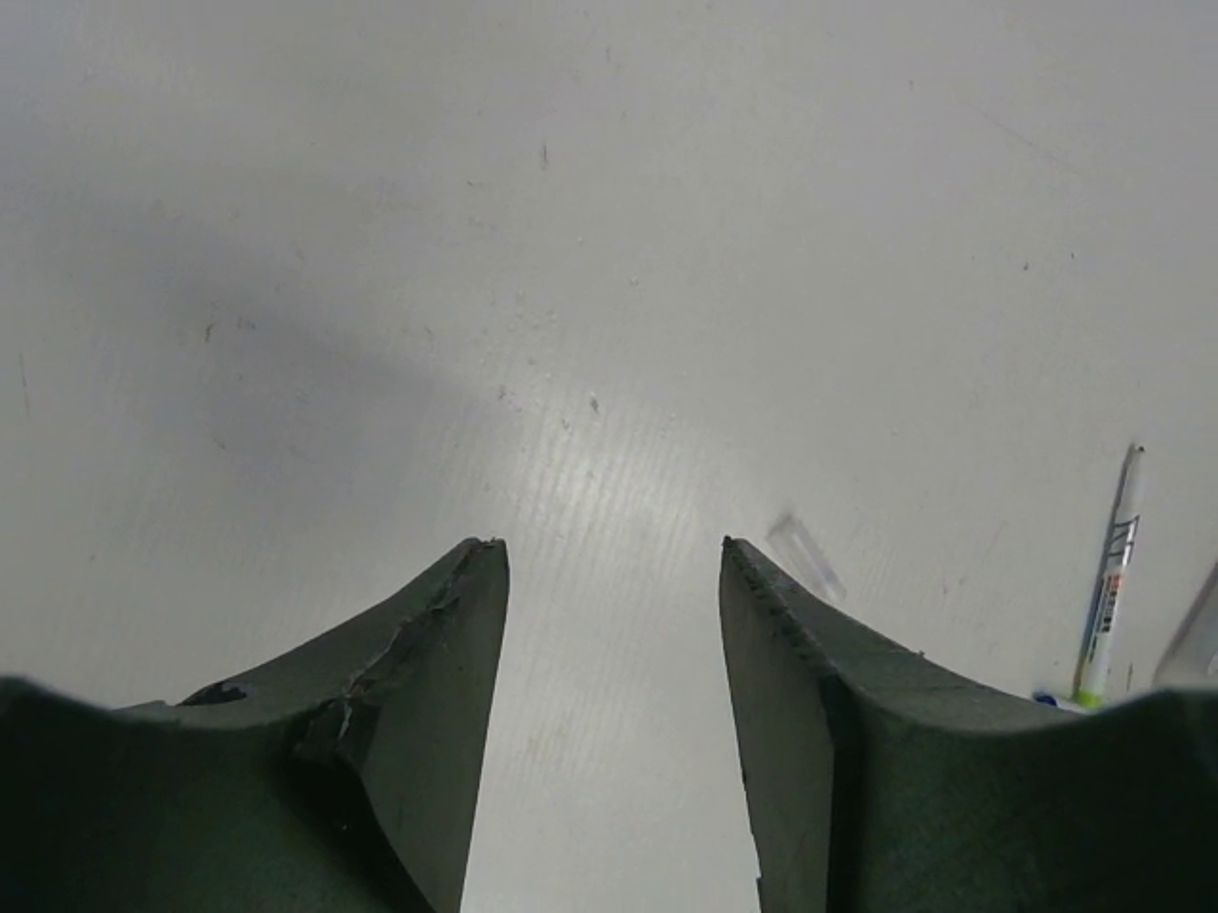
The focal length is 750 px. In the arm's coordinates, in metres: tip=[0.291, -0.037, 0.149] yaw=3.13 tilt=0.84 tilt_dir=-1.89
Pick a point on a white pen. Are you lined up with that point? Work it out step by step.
White pen: at (1118, 546)
Going straight down, the gripper lands at: (498, 482)
Offset right in the image: about 0.305 m
Offset up in the image: about -0.041 m
Image right, in the arm's axes = (cos(yaw), sin(yaw)) = (cos(3.13), sin(3.13)) = (-1.000, 0.012)
Image up, in the arm's axes = (-sin(yaw), cos(yaw)) = (-0.012, -1.000)
Move = offset right * image right + offset up * image up = 0.305 * (-1.000, 0.012) + (-0.041) * (-0.012, -1.000) = (-0.305, 0.045) m
Goal = tip + move = (0.291, -0.037) + (-0.305, 0.045) = (-0.014, 0.008) m
Distance to move = sqrt((-0.305)^2 + 0.045^2) = 0.308 m
Lined up (within 0.02 m)? 0.308 >= 0.02, so no
